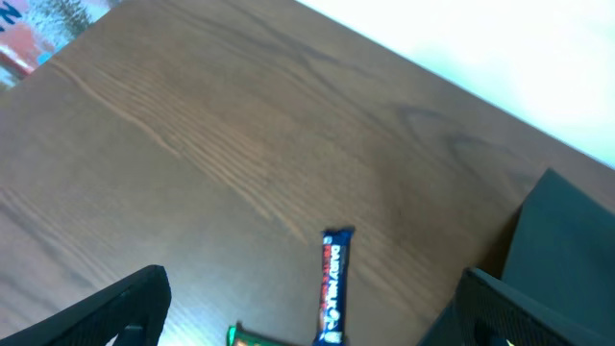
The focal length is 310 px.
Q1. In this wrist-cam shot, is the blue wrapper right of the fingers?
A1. Yep

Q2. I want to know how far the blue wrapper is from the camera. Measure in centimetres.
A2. Around 39.6 centimetres

